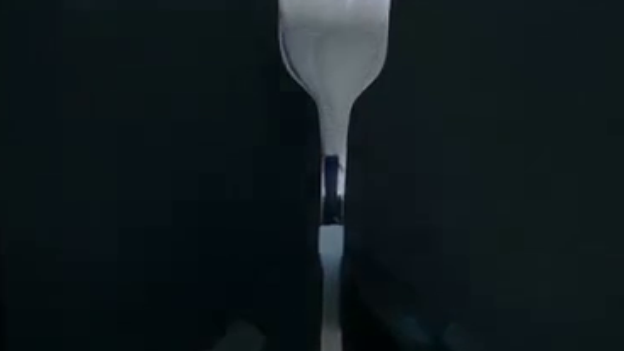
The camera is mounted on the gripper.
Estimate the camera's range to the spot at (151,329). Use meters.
Looks like 0.125 m.
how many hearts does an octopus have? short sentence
An octopus has three hearts.
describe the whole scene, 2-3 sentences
The view is dim, with a nearly black background filling most of the frame. A grey, shiny utensil runs from the top edge down to the bottom near the middle, and part of its narrow handle looks dark. A few faint, blurry shapes show near the bottom edge.
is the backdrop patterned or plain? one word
Plain
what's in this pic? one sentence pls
A silvery utensil that looks like a fork is upright in the frame against a very dark background, with its top end cut off.
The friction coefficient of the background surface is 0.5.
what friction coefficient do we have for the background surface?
0.5
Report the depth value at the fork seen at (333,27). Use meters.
I'd estimate 0.121 m.
